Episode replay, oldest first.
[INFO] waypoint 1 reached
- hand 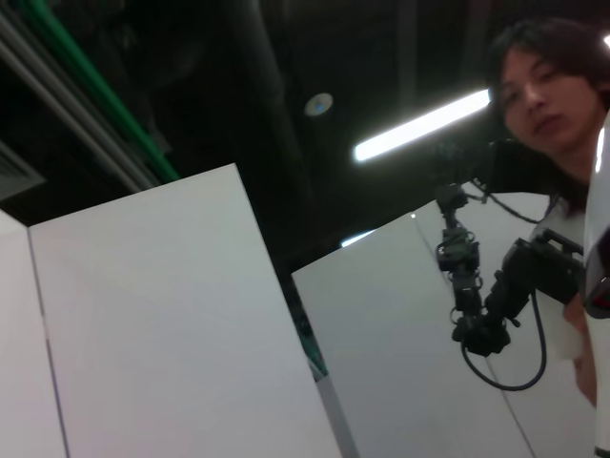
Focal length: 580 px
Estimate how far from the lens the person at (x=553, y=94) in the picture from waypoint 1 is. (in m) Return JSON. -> {"result_m": 0.94}
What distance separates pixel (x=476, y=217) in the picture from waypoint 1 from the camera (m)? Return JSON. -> {"result_m": 1.52}
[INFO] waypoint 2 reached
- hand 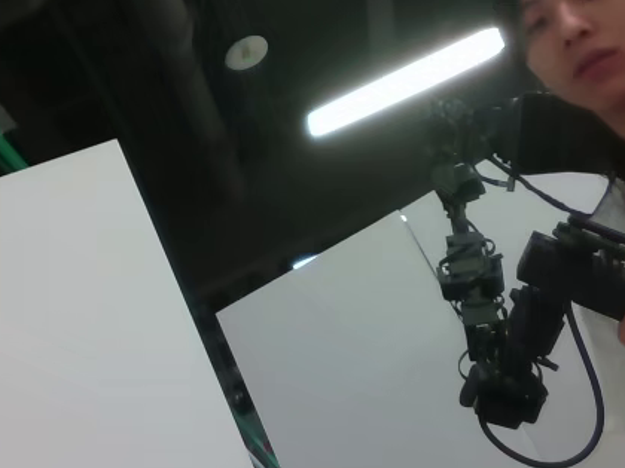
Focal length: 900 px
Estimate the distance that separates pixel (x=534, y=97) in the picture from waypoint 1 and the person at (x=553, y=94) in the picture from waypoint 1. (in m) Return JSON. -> {"result_m": 0.03}
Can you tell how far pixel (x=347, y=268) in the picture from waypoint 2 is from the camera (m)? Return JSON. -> {"result_m": 1.65}
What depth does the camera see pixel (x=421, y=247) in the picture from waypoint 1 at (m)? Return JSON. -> {"result_m": 1.60}
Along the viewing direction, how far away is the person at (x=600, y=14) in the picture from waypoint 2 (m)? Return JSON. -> {"result_m": 0.93}
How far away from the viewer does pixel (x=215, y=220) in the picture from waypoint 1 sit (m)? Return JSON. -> {"result_m": 0.97}
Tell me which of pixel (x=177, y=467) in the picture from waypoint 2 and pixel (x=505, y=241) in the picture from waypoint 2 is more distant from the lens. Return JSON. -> {"result": "pixel (x=505, y=241) in the picture from waypoint 2"}
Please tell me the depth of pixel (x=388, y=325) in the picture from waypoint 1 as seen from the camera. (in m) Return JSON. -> {"result_m": 1.53}
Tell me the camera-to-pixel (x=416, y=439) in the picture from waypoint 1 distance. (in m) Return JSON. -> {"result_m": 1.37}
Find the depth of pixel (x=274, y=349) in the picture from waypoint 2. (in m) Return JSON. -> {"result_m": 1.60}
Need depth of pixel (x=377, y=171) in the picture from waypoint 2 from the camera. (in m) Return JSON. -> {"result_m": 4.11}
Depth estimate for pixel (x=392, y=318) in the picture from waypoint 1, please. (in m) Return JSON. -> {"result_m": 1.53}
